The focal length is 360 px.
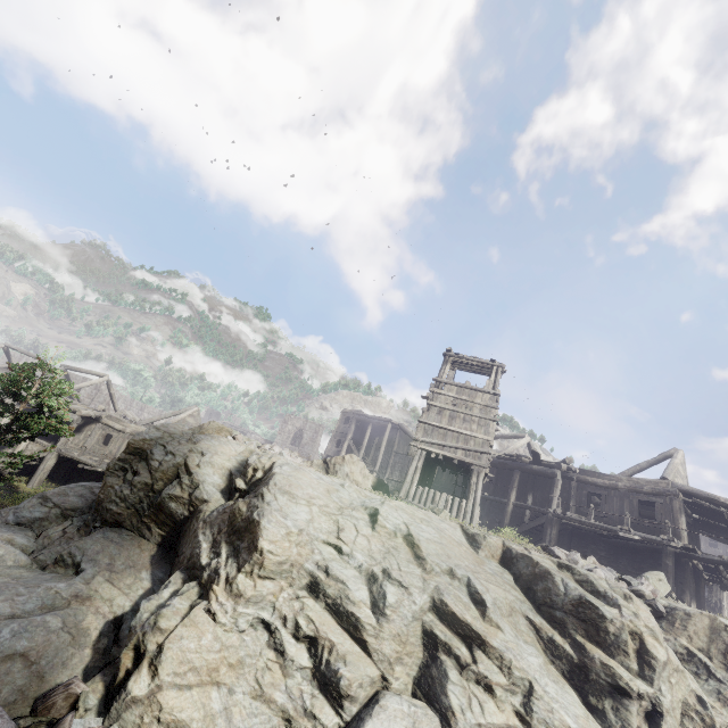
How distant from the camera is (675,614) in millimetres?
10328

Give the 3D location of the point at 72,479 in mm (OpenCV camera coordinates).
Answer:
(-20978, 8301, 26172)

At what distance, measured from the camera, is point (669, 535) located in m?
16.1

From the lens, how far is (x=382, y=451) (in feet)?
124

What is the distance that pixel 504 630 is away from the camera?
822 centimetres

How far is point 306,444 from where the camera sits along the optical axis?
173 feet

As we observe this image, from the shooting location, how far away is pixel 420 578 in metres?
8.70

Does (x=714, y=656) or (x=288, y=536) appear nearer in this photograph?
(x=288, y=536)

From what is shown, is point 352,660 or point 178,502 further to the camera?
point 178,502

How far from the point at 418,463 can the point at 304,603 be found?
10.4 meters

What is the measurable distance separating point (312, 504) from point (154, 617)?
4.02 metres

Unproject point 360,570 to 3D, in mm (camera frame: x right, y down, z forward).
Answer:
(-96, 4981, 8781)

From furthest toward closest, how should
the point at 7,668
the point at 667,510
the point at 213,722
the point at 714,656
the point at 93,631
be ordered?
1. the point at 667,510
2. the point at 714,656
3. the point at 93,631
4. the point at 7,668
5. the point at 213,722

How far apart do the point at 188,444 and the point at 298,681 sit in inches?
366

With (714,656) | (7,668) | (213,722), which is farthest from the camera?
(714,656)

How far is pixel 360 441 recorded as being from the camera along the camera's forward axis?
138 feet

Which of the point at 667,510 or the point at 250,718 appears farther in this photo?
the point at 667,510

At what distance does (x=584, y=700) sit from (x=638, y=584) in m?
5.23

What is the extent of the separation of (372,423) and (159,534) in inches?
1148

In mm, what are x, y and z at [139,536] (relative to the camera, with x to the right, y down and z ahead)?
(-7339, 5629, 11891)

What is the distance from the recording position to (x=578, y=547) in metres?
19.8

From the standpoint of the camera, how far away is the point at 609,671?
26.2 feet

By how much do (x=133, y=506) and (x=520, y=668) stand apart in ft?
39.6
